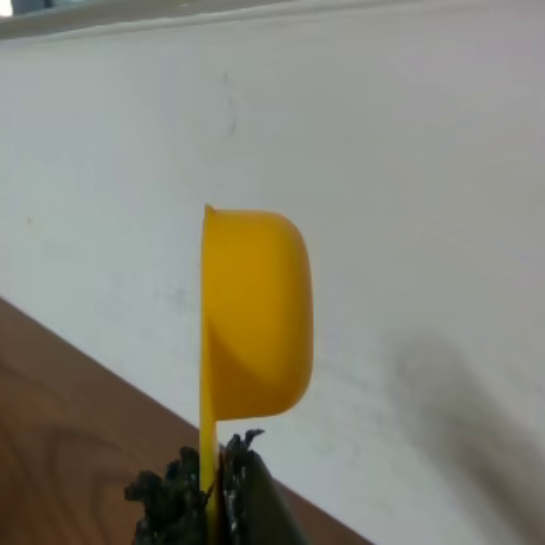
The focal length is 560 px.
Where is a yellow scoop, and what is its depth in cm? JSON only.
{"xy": [256, 264], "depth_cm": 10.0}
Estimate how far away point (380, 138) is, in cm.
27.1
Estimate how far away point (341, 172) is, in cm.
29.6
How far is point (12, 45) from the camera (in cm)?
51.3
